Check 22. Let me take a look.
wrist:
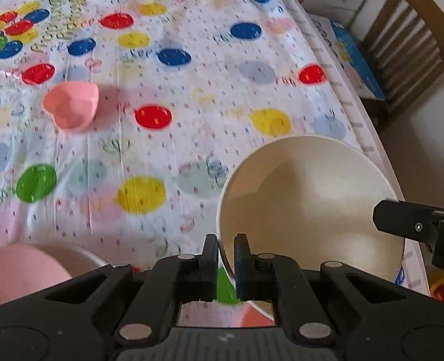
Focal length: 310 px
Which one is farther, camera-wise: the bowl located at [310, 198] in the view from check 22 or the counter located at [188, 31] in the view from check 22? The counter is the more distant one.
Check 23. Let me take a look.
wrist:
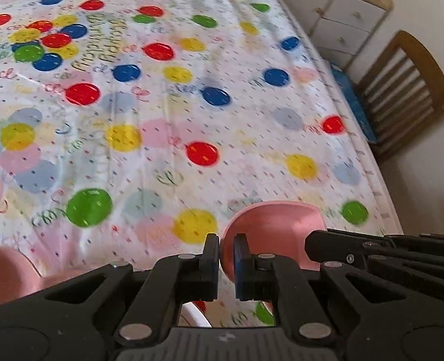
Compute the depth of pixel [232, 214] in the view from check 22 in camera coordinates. I'd estimate 6.7 in.
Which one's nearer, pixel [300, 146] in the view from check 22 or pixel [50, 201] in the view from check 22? Pixel [300, 146] in the view from check 22 is the nearer one.
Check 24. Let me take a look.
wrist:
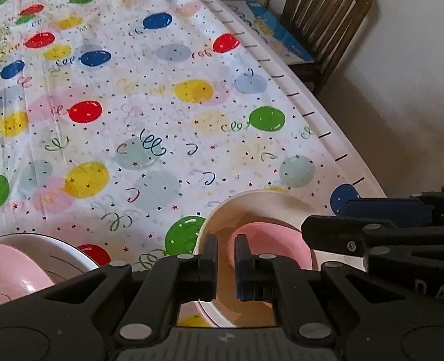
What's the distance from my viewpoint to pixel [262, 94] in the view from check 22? Maybe 15.3 in.
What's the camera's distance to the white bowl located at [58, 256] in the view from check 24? Roughly 9.2 in.
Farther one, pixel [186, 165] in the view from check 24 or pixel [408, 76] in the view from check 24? pixel [408, 76] in the view from check 24
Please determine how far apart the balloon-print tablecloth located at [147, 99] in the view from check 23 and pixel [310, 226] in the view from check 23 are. Roughly 11.9 in.
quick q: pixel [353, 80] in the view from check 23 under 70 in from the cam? yep
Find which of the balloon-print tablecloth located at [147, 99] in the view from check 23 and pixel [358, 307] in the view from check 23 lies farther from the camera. The farther one is the balloon-print tablecloth located at [147, 99] in the view from check 23.
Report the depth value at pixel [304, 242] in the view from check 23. Maybe 6.8 in.
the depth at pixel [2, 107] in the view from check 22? Approximately 12.3 in.
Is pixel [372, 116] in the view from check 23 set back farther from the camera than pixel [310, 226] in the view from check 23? yep
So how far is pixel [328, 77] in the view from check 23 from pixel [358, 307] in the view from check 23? Somewhere around 22.7 in.
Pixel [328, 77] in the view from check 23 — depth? I'd estimate 22.1 in.
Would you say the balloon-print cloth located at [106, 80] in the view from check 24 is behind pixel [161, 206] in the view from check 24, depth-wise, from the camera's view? yep
